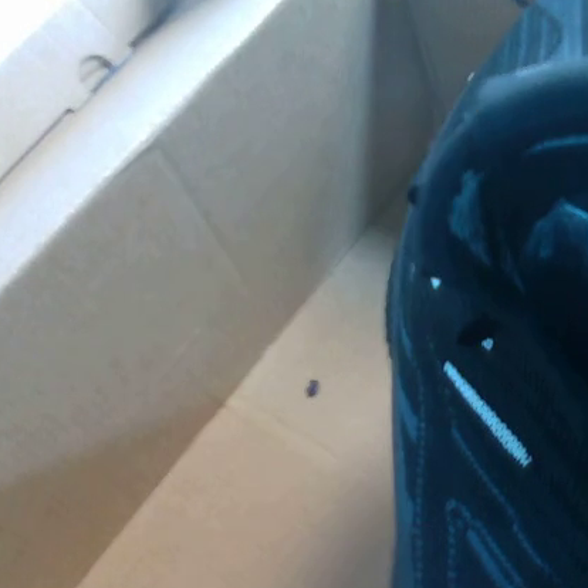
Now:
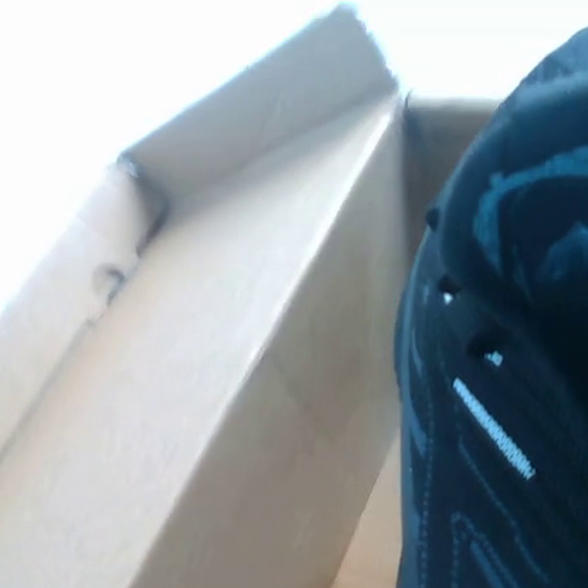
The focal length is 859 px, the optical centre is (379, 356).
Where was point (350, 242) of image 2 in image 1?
[287, 49]
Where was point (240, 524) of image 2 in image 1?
[104, 312]
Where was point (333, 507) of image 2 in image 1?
[233, 329]
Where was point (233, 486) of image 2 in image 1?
[97, 270]
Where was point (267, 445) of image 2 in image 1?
[148, 240]
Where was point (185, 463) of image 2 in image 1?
[42, 233]
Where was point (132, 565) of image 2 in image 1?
out of view
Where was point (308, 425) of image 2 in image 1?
[208, 235]
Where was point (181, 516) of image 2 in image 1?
[24, 281]
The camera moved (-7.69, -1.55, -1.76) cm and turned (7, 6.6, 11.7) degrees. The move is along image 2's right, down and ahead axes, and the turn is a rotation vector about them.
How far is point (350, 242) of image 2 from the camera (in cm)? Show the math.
Same point in image 1: (287, 49)
Lens distortion: small
Without the rotation = (287, 49) rotated by (-7, -6.6, -11.7) degrees = (141, 191)
Shift in x = 141 - 350 = -209 px
Pixels from centre = 141 - 379 = -238 px
Depth = (focal length * move right - pixels from centre * move ahead) / shift = (859 * (-7.69) - (-238) * (-1.76)) / (-209) = (-6605.71 - 418.88) / (-209) = -7024.59 / (-209) = 33.6 cm
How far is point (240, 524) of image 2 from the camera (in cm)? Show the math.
Same point in image 1: (104, 312)
Lens distortion: small
Without the rotation = (104, 312) rotated by (-7, -6.6, -11.7) degrees = (-4, 487)
Shift in x = -4 - 240 = -244 px
Pixels from centre = -4 - 379 = -383 px
Depth = (focal length * move right - pixels from centre * move ahead) / shift = (859 * (-7.69) - (-383) * (-1.76)) / (-244) = (-6605.71 - 674.08) / (-244) = -7279.79 / (-244) = 29.8 cm
